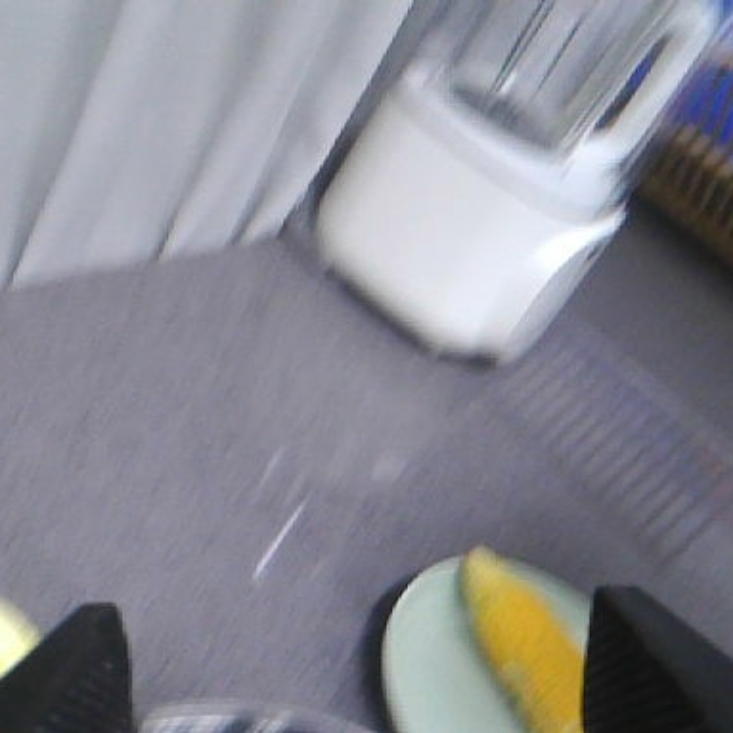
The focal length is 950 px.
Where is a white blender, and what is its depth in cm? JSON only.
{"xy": [473, 201], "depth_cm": 70.1}
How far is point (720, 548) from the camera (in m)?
0.771
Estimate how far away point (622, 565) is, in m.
0.691
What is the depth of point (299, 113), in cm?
72.7
